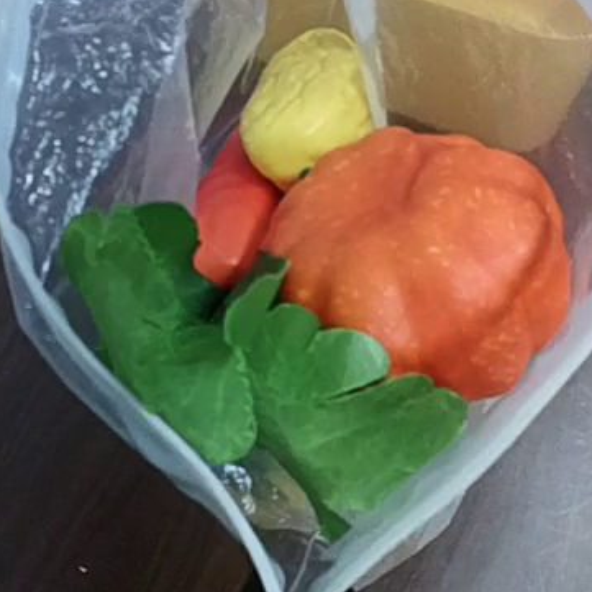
Pushing the food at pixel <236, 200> to the orange pumpkin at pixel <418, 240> moves it, in depth from the camera, closer
The way the orange pumpkin must go, vertically in the frame, to land at the yellow lemon is up.
To get the food at pixel <236, 200> to the position of the yellow lemon at pixel <305, 110>, move it in camera terms 0.020 m right, 0.029 m up and 0.002 m forward.
the way the orange pumpkin has to move sideways to be horizontally centred in the shot: left.
